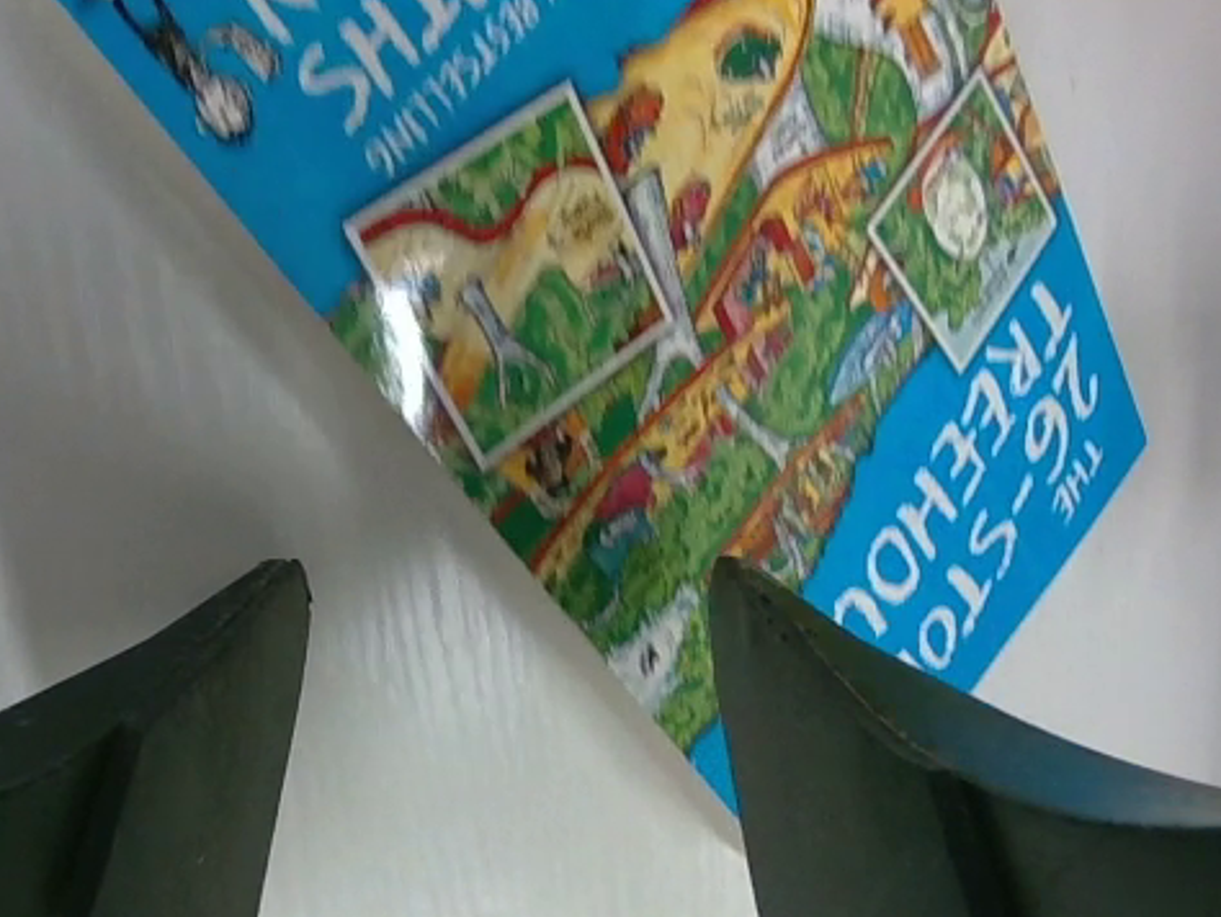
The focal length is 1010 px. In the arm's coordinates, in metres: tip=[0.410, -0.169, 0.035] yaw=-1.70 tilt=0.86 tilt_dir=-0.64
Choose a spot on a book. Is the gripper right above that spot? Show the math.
Book: pixel (642, 148)
Going straight down, the gripper lands at: (447, 560)
Offset right in the picture ~ 0.019 m
Offset up in the picture ~ 0.063 m
Picture right, in the arm's axes = (cos(yaw), sin(yaw)) = (cos(-1.70), sin(-1.70)) = (-0.129, -0.992)
Picture up, in the arm's axes = (-sin(yaw), cos(yaw)) = (0.992, -0.129)
Move = offset right * picture right + offset up * picture up = 0.019 * (-0.129, -0.992) + 0.063 * (0.992, -0.129) = (0.060, -0.027) m
Target = tip + move = (0.410, -0.169) + (0.060, -0.027) = (0.470, -0.196) m
Distance to move = sqrt(0.060**2 + (-0.027)**2) = 0.066 m
Lined up (within 0.02 m)? 0.066 >= 0.02, so no
